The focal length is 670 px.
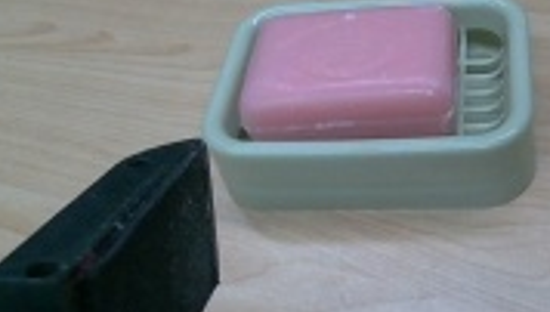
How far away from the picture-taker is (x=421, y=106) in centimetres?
22.7

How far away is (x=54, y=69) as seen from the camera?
1.191 feet

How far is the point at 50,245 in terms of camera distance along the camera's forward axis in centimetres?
7.6

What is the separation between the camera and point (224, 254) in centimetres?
26.0

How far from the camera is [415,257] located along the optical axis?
235 mm

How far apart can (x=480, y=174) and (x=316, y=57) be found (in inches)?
2.90

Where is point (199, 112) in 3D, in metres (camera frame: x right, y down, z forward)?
(-0.032, -0.019, 0.314)

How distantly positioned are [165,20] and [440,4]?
0.157 meters

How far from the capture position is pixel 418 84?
22.8 centimetres

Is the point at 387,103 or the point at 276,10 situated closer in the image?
the point at 387,103

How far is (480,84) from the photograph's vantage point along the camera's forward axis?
25.9cm

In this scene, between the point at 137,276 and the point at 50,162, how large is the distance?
253 mm

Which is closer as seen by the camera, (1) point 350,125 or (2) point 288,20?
(1) point 350,125

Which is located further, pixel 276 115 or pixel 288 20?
pixel 288 20

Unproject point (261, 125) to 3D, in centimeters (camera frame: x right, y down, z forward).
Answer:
(-0.4, -1.1, 24.6)

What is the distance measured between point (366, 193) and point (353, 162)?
1.7 cm

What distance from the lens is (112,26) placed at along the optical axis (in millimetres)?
376
